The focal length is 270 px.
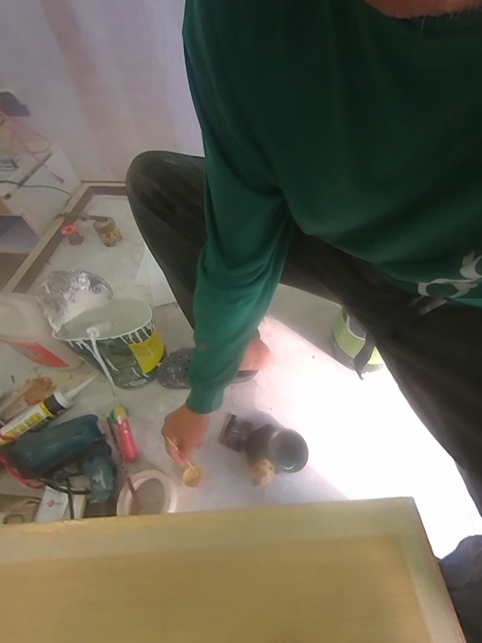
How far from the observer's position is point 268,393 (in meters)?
0.678

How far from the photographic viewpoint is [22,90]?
0.996m

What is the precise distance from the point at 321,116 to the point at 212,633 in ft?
1.306

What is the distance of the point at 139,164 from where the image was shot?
458 mm

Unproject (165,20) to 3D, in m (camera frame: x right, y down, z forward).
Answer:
(-0.225, -0.893, 0.802)

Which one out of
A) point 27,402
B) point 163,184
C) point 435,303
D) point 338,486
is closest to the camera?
point 435,303

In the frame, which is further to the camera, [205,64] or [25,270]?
[25,270]

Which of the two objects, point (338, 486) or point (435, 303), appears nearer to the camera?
point (435, 303)

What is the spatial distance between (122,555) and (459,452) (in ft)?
1.104

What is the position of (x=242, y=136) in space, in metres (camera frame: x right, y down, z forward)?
(0.001, -0.161, 0.234)

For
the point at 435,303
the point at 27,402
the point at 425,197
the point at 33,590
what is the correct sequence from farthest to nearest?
the point at 27,402 > the point at 435,303 > the point at 33,590 > the point at 425,197

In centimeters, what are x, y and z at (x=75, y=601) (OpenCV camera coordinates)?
(-13.6, 23.0, 22.1)

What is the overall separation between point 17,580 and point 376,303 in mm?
479

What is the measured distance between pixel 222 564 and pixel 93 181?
1359mm

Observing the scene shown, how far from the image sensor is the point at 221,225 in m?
0.326

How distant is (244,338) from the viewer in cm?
45.5

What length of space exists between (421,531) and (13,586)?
356 mm

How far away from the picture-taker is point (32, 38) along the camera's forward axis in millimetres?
971

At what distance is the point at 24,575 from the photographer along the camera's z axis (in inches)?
9.08

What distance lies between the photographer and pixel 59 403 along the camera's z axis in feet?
2.114

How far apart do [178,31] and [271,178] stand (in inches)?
39.13

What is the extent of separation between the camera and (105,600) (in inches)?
8.72

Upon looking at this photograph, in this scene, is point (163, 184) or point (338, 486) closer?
point (163, 184)
